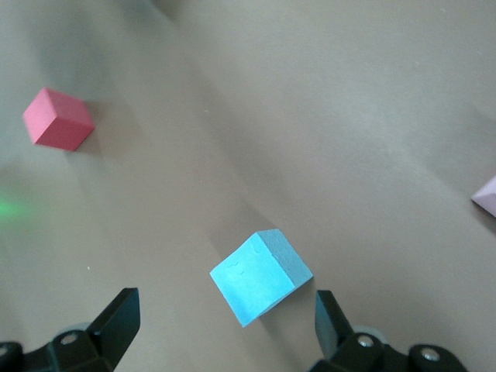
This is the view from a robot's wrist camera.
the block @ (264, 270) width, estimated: 5.6 cm
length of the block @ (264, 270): 8.1 cm
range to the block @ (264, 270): 25.4 cm
